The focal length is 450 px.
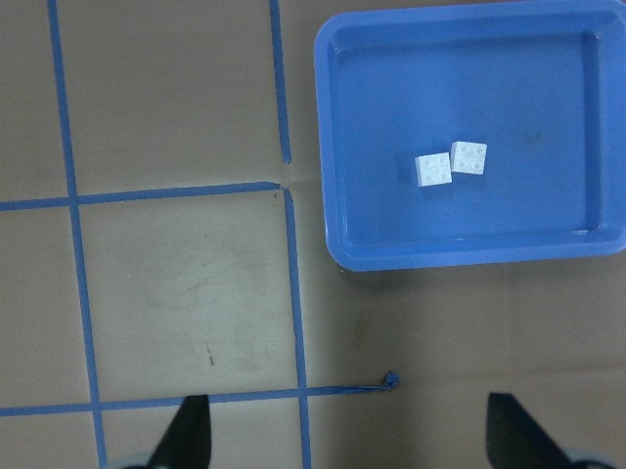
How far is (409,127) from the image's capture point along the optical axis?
19.66 inches

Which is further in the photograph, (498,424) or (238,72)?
(238,72)

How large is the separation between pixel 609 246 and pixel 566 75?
19.1cm

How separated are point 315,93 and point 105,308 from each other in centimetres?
34.0

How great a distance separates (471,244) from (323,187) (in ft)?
0.577

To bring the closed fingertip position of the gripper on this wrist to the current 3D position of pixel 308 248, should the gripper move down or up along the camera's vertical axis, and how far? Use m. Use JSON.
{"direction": "up", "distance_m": 0.044}

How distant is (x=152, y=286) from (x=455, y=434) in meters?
0.391

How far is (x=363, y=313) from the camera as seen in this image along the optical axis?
1.700 ft

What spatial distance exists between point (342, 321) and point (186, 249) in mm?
196

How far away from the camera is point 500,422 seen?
0.441ft

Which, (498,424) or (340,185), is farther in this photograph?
(340,185)

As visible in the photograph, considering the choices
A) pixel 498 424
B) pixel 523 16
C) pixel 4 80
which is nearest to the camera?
pixel 498 424

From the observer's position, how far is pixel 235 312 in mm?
519

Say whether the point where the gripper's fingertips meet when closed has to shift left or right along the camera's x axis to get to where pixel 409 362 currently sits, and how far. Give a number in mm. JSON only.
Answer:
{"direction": "right", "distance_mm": 96}

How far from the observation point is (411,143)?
1.643 ft

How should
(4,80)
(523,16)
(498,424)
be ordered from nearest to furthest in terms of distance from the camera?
(498,424), (523,16), (4,80)

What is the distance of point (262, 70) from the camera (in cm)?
49.7

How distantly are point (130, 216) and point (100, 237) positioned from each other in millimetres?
43

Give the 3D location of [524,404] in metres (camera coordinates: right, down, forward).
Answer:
(0.243, 0.195, 0.527)

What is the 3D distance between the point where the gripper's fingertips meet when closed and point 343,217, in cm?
35.5

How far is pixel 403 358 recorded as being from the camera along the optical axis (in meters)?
0.522

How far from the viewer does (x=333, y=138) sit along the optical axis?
0.473 m

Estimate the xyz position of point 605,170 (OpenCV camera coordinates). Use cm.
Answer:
(31.9, -7.3, 49.7)

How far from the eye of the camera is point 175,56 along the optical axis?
0.496m

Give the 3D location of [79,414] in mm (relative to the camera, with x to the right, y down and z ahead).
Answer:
(-276, 209, 529)

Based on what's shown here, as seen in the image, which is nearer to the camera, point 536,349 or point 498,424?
point 498,424

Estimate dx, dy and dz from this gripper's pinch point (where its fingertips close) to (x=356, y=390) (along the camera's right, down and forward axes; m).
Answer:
(0.035, 0.121, 0.365)
